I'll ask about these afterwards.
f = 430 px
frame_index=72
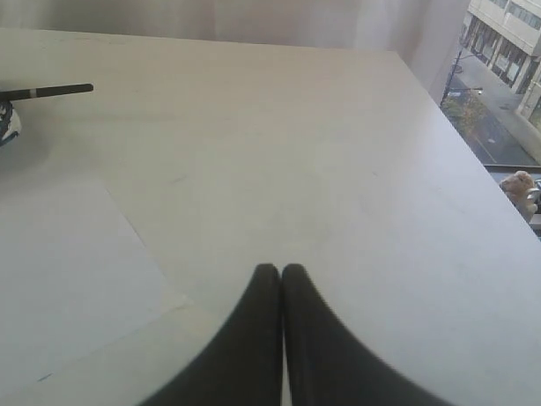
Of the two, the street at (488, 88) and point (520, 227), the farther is the street at (488, 88).
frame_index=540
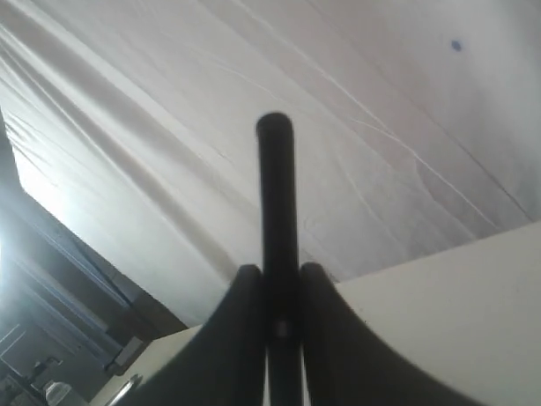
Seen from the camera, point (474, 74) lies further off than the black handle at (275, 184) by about 12.1 inches.
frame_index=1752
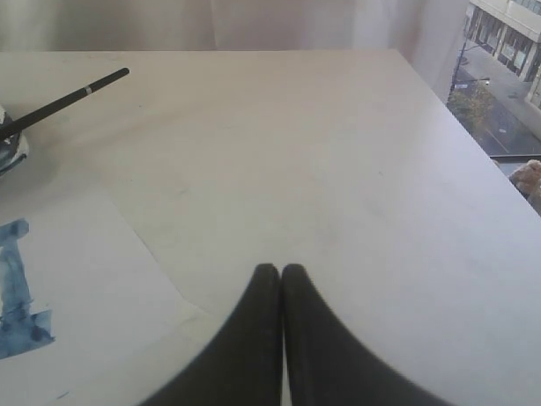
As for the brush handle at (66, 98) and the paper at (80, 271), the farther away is the brush handle.
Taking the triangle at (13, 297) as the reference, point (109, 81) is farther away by 7.6 inches.
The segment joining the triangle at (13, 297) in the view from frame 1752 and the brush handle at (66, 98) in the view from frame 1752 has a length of 9.4 inches.
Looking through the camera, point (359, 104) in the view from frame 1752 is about 21.6 inches away.
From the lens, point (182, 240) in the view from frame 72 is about 13.3 inches away.
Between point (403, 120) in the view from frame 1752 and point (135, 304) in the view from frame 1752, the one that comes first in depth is point (135, 304) in the view from frame 1752.
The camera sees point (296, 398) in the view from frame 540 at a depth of 4.3 inches.
